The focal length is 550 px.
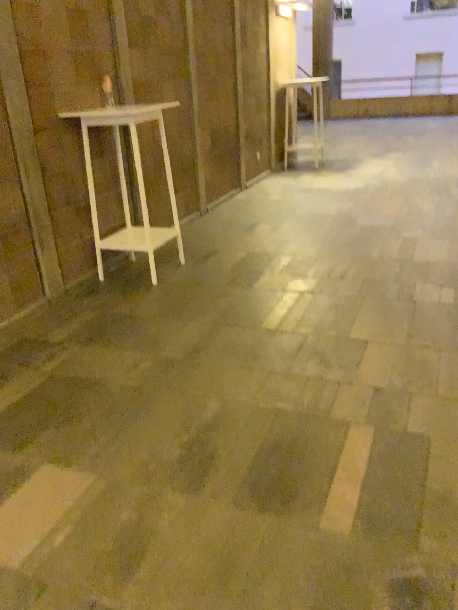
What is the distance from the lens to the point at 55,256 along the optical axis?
3.65m

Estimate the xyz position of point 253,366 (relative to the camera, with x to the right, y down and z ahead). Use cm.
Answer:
(13, 31, 277)

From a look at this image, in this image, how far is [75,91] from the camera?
3756 millimetres

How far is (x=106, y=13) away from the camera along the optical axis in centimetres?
401

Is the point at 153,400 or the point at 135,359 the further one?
the point at 135,359

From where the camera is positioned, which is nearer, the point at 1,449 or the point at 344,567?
the point at 344,567

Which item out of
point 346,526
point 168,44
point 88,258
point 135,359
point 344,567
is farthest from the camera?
point 168,44

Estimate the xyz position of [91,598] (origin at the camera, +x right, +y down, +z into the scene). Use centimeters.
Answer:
(-40, 85, 158)

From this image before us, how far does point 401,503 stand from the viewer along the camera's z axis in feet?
6.11

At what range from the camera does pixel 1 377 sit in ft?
9.18

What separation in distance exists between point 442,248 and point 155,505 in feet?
10.3

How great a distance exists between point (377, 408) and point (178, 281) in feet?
6.59

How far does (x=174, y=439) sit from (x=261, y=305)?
4.70ft

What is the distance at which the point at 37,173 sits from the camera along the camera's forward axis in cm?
342

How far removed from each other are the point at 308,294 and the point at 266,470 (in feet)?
5.58

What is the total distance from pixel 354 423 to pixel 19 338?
78.6 inches

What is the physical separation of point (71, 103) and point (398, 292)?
98.9 inches

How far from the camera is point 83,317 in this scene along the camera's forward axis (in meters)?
3.46

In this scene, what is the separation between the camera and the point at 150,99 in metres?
4.72

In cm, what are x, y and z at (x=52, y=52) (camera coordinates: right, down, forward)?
(-113, -162, 350)

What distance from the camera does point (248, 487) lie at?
6.42 feet

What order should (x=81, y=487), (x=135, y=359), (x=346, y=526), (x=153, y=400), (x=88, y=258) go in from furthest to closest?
(x=88, y=258), (x=135, y=359), (x=153, y=400), (x=81, y=487), (x=346, y=526)

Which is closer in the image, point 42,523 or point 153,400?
point 42,523
